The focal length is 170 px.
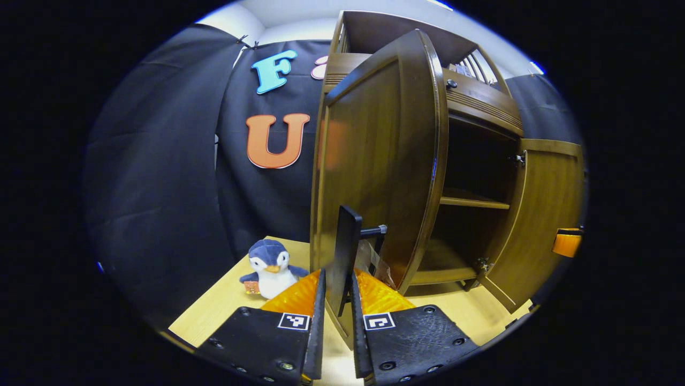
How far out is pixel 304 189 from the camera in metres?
0.787

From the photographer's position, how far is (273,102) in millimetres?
673

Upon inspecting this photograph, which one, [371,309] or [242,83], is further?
[242,83]

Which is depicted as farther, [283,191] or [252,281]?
[283,191]

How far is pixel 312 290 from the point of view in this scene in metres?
0.096

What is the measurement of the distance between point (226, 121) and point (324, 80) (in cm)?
62.7

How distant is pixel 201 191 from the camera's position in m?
0.557

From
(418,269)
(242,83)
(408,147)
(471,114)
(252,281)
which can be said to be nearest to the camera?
(408,147)

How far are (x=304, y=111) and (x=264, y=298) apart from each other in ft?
2.792

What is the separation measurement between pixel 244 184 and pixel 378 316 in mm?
837

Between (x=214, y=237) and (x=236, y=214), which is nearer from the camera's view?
(x=214, y=237)

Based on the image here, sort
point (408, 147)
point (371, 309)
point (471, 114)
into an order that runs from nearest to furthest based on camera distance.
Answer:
point (371, 309) → point (408, 147) → point (471, 114)

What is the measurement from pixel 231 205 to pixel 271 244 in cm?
57.0

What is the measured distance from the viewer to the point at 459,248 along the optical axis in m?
0.540

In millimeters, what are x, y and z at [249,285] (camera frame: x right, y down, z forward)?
(-252, 284, 361)

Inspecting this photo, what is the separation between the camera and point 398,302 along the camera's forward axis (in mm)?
77

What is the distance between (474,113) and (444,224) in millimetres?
592

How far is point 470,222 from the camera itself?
0.506m

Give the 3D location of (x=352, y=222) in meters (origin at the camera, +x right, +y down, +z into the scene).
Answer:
(0.008, 0.022, 0.113)

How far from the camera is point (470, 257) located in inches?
17.91

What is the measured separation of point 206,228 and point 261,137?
0.542 meters

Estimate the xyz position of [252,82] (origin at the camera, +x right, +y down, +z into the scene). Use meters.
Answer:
(-0.456, -0.658, 0.615)

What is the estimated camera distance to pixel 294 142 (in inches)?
28.49
